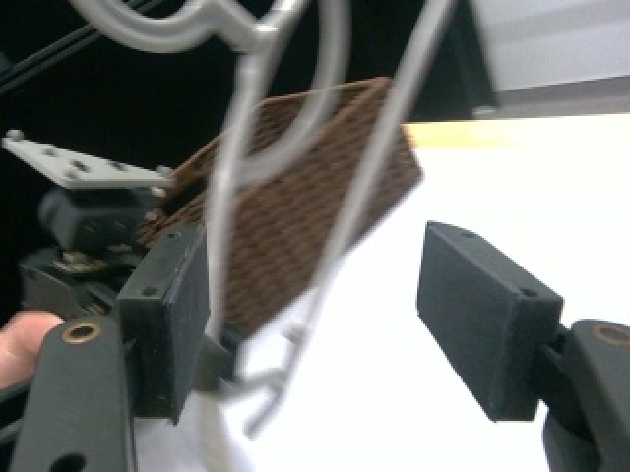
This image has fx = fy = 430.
Query: What depth does the camera see the spot at pixel (x=148, y=152) at? A rough figure will do. Say it as you would aloud.
Result: forty-five inches
Query: What depth does the camera see the spot at pixel (x=611, y=254) at? A rough figure will do. Say it as you would aloud.
Result: twelve inches
Query: What depth does the camera see the spot at pixel (x=215, y=168) at? A rough figure will do. Say it as you would aloud.
Result: twenty-four inches
Query: What depth does the camera see the spot at pixel (x=564, y=231) at? A rough figure will do. Say it as you would aloud.
Result: fourteen inches
